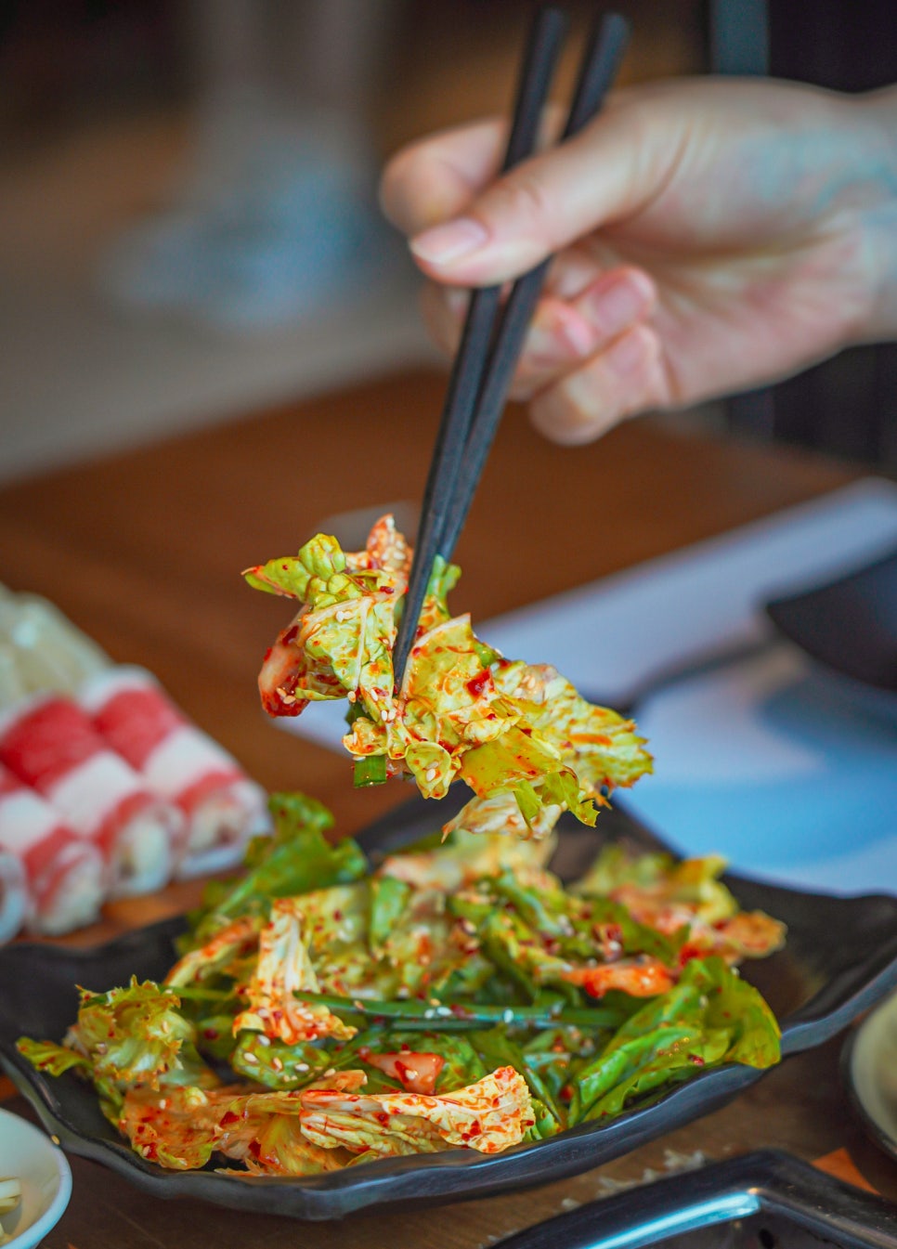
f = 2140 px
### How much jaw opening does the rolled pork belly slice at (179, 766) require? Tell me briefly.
The rolled pork belly slice at (179, 766): about 2.5 cm.

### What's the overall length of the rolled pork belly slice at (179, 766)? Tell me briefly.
About 7.4 cm.

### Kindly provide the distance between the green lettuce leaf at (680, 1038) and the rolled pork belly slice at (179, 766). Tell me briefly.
22.2 cm

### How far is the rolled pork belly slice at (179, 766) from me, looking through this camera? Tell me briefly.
The camera is 69.0 cm from the rolled pork belly slice at (179, 766).

